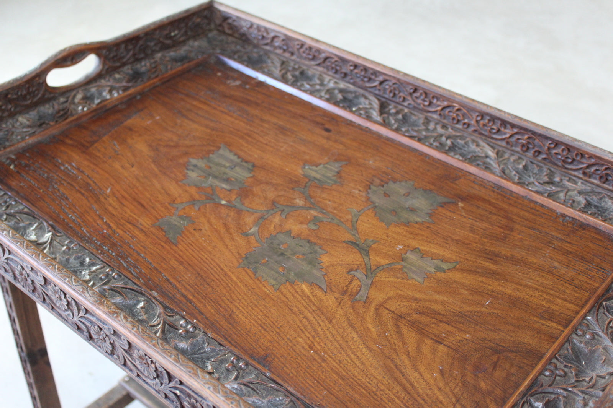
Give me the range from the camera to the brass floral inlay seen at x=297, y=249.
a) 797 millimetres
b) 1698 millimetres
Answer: a
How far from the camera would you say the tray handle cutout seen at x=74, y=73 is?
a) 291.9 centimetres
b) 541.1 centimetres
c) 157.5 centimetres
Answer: c
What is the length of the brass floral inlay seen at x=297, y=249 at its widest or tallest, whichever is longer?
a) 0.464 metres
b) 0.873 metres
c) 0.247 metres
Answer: c
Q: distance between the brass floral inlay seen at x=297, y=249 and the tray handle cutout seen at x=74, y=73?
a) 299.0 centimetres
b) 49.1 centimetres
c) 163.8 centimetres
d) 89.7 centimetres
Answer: d
